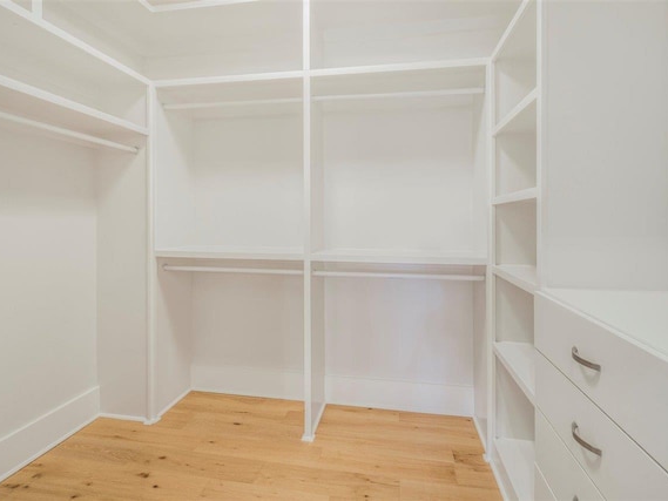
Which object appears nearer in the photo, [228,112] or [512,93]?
[512,93]

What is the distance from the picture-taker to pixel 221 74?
7.21 ft

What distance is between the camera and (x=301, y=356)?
220 cm

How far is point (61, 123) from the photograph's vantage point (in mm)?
1722

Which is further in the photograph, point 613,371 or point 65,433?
point 65,433

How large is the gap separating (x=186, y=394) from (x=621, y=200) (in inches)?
101

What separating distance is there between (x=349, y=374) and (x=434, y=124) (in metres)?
1.66

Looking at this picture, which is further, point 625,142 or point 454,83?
point 454,83

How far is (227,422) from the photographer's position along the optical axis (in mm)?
1947

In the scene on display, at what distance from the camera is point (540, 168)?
3.45 feet

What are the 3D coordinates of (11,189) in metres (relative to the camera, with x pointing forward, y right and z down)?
(1.58, -1.48, -0.28)

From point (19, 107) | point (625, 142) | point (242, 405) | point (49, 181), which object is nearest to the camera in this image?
point (625, 142)

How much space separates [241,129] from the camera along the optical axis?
2216 millimetres

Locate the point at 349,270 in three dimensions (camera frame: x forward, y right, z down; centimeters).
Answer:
(209, 10, 13)

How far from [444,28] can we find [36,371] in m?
2.88

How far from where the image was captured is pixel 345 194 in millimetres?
2110

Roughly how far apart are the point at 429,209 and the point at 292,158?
0.93m

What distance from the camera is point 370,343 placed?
2.11 meters

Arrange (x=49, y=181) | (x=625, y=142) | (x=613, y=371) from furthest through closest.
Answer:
(x=49, y=181) > (x=625, y=142) > (x=613, y=371)

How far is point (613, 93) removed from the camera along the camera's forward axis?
3.29 feet

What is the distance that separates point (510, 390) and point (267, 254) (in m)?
1.40

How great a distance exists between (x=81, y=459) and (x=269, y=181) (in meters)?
1.77

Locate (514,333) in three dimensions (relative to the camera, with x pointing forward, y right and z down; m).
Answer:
(1.57, 0.88, 0.41)
